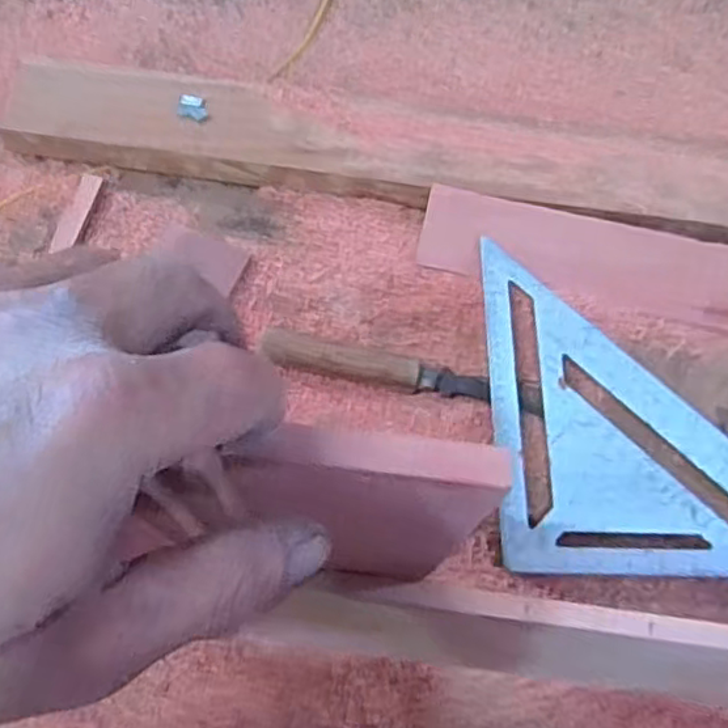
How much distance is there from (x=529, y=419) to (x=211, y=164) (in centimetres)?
40.0

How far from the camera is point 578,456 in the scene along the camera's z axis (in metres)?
0.680

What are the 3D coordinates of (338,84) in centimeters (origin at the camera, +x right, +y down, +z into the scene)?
(-3.1, -31.6, 85.1)

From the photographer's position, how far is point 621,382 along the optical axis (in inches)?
27.44

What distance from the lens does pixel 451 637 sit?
500mm

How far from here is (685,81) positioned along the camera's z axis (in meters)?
0.868

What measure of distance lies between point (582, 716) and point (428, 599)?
24.6 cm

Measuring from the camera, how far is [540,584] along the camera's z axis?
2.140 feet

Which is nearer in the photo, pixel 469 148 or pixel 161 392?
pixel 161 392

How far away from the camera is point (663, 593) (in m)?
0.663

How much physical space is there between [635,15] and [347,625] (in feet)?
2.544

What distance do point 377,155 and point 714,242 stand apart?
0.322m

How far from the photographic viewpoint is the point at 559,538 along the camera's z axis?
0.664 metres

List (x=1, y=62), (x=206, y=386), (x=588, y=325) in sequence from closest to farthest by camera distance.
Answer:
(x=206, y=386)
(x=588, y=325)
(x=1, y=62)

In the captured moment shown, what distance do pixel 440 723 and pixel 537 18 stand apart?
745 millimetres

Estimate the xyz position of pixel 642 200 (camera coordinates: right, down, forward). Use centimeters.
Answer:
(26.1, -15.8, 75.5)

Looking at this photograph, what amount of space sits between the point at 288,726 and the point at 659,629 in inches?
11.79

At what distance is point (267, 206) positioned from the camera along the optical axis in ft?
2.590

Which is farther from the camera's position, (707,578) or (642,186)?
(642,186)

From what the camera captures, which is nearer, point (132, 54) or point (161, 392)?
point (161, 392)

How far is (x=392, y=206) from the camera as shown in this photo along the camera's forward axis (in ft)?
2.557

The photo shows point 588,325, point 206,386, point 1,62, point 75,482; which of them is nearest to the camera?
point 75,482

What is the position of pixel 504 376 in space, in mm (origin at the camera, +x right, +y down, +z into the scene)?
(120, 8, 697)
